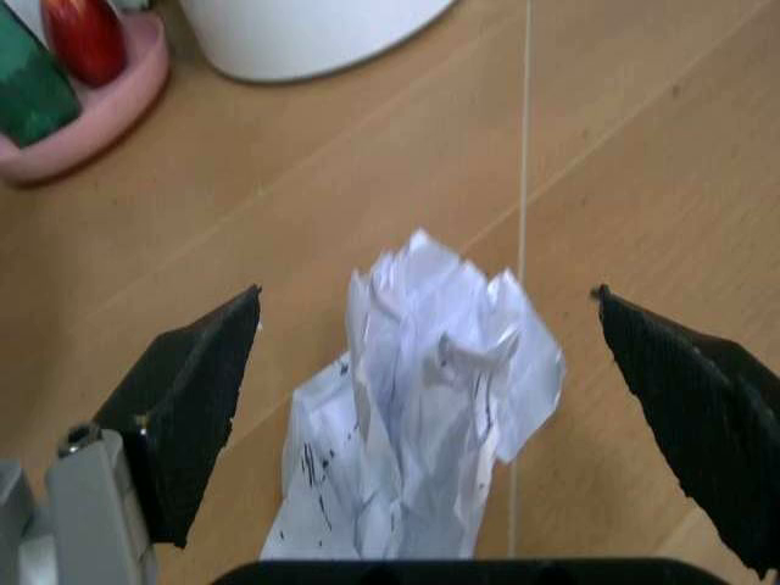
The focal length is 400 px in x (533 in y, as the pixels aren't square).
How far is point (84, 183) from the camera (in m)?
0.38
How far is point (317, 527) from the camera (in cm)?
14.6
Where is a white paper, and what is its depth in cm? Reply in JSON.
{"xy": [447, 378], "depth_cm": 14.3}
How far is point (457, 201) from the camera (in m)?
0.26
